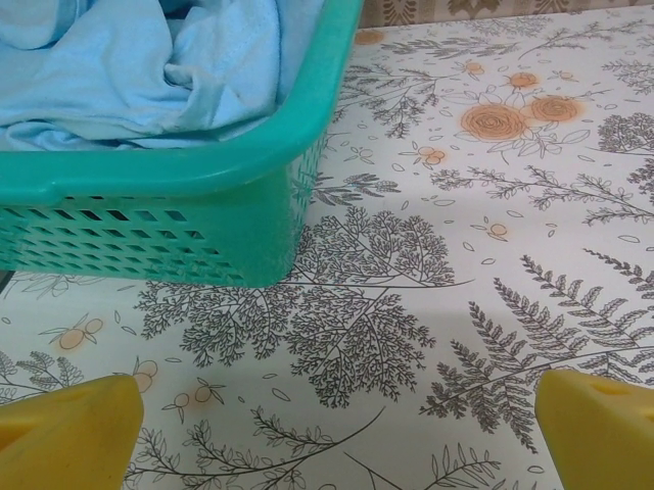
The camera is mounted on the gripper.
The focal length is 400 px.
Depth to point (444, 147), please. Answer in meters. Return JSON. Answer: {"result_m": 0.25}
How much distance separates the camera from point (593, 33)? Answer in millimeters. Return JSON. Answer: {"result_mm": 312}
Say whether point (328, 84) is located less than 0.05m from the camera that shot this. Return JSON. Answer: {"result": false}
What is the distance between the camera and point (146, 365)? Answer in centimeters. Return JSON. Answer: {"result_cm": 18}
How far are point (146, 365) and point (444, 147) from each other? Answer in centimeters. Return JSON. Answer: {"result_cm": 20}
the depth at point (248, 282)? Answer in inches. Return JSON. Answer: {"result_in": 7}
